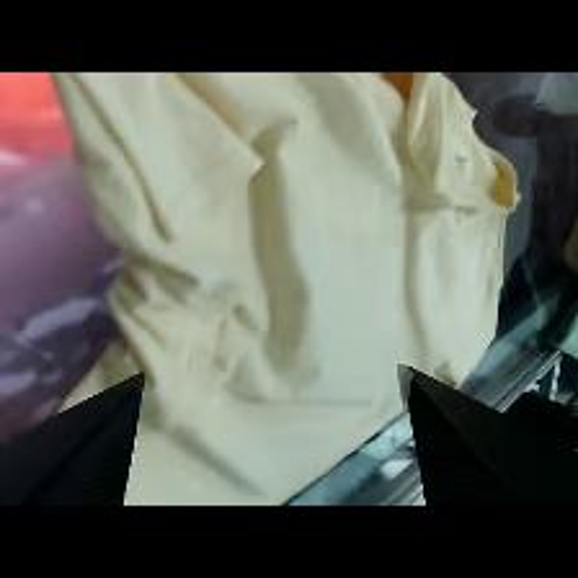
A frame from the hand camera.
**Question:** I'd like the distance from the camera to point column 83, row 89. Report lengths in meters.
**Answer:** 0.274 m

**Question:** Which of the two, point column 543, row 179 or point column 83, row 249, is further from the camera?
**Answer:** point column 543, row 179

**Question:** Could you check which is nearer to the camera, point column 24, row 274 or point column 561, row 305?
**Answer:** point column 24, row 274

